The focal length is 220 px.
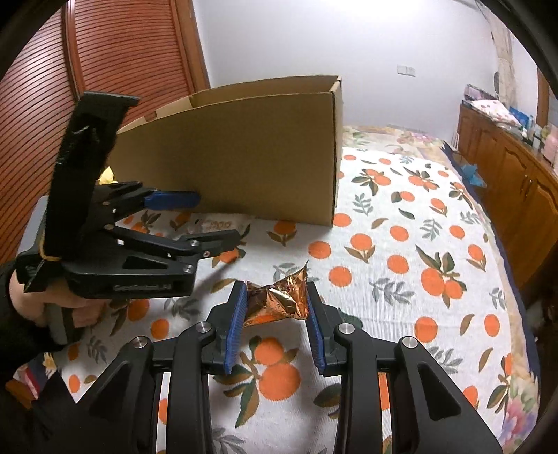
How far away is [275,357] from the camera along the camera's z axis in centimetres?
12.3

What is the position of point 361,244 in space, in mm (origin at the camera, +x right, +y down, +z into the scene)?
(79, 12, 181)

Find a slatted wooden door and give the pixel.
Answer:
(115, 52)

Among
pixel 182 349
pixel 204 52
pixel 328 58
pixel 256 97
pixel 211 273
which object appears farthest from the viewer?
pixel 204 52

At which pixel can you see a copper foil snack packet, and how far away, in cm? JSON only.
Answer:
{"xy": [277, 302], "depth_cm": 11.6}

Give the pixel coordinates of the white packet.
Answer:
(218, 225)

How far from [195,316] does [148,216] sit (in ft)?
0.602

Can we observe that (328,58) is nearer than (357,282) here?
No

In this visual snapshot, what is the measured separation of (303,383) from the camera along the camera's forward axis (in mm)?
107

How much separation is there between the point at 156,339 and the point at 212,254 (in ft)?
0.286

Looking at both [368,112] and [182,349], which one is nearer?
[182,349]

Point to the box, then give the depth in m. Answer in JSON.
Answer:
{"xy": [244, 157], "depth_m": 0.171}

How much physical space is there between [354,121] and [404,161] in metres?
1.855

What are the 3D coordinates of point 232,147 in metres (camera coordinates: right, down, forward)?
(-0.034, -0.069, 0.167)

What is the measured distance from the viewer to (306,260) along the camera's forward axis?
178 millimetres

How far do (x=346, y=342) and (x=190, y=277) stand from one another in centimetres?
8.7

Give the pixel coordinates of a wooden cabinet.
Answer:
[516,182]

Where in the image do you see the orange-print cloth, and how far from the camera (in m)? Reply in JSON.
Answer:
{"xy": [401, 272], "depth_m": 0.151}

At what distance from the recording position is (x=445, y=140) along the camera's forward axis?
1.487m

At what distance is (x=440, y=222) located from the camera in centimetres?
18.1

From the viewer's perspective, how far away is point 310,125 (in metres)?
0.136

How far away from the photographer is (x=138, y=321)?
0.491ft

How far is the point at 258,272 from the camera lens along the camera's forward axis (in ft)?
0.577
